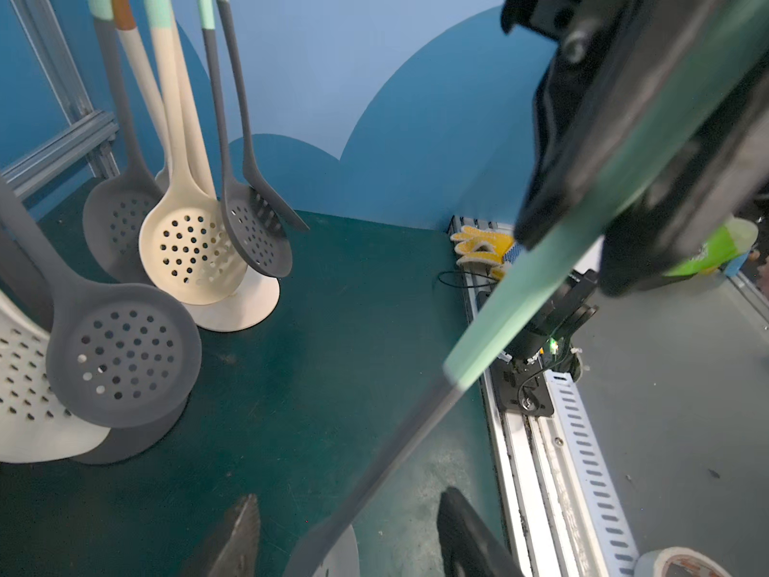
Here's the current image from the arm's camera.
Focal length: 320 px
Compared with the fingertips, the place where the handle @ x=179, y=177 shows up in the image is higher.
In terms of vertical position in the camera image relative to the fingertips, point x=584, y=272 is further up.
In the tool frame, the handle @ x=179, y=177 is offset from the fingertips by 15.6 centimeters left, 5.8 centimeters up and 25.7 centimeters forward.
